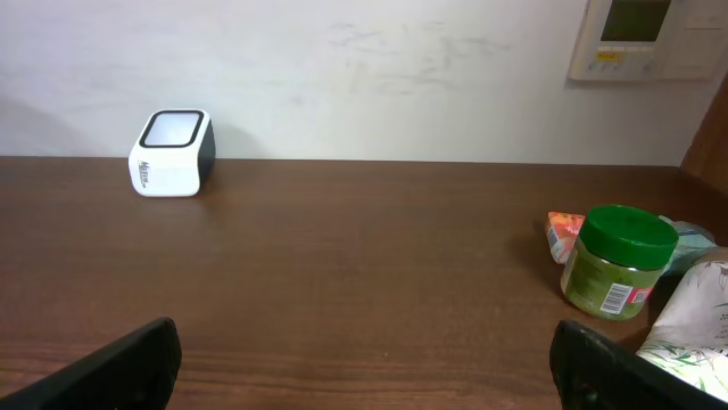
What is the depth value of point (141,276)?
37.3 cm.
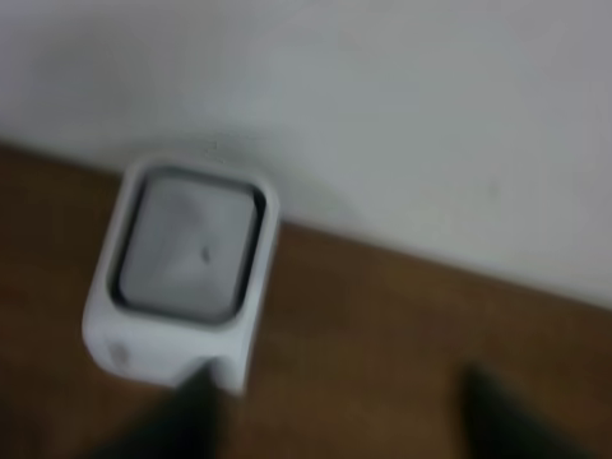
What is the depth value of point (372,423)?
26.9 cm.
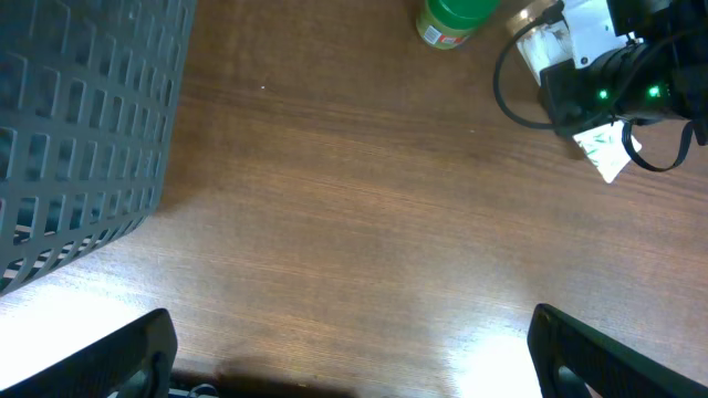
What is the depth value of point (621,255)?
43.8 cm.
